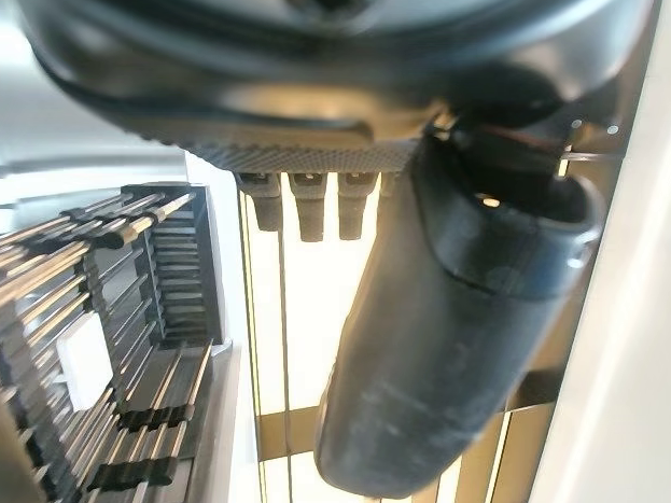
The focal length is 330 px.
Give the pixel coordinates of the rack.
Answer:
(103,317)

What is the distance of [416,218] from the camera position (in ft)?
0.162

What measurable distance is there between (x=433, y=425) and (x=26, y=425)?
26.9 centimetres

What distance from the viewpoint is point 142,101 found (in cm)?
5.4

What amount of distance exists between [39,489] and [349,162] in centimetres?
29.5

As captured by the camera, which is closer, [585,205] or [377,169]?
[585,205]

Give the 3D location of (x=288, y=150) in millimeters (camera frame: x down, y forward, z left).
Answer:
(-21, 71, 10)

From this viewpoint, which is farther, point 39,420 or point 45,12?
point 39,420

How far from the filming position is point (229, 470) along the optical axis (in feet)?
1.038

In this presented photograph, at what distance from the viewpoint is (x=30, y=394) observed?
215mm

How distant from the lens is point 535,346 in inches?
2.08

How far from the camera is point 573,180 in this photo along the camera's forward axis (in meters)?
0.054

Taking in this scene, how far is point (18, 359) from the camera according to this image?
208mm

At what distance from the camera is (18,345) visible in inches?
8.27

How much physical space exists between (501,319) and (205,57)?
0.056 metres

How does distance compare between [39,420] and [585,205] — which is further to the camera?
[39,420]

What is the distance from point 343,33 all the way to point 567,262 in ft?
0.141

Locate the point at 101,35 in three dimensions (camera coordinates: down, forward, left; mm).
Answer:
(-28, 46, 30)
